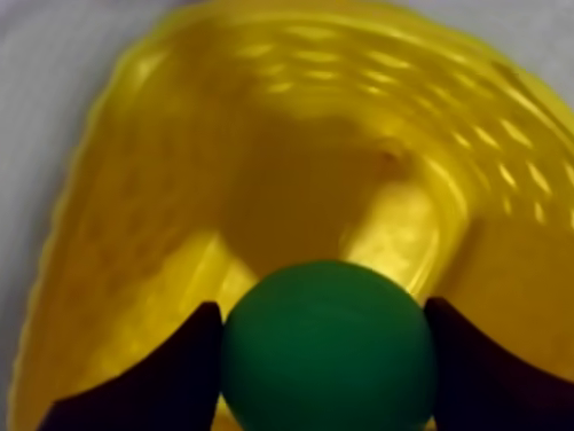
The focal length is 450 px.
Distance of pixel 453,268 from the lens? In meters, please. A rough figure will do.
~0.22 m
Estimate the distance from the camera to pixel 6,65. In meters, please. A rough figure will do.
~0.24 m
Could you figure out which of pixel 423,230 and pixel 164,158 is farther away?
pixel 423,230
Where along the depth axis is pixel 519,57, counting from the camera? In meters, please. A rough figure will do.
~0.22 m
Tell me the distance between the camera and pixel 144,321. In meters, please. A rough figure will do.
~0.21 m
From the camera, how far is pixel 383,216? In meters, please. A rough figure will do.
~0.22 m
Calculate the distance from pixel 519,57 to pixel 453,268. In meters, please. A rough figure will do.
~0.13 m
how far between pixel 6,65 and pixel 164,158
In meters, please. A rough figure will do.
~0.17 m
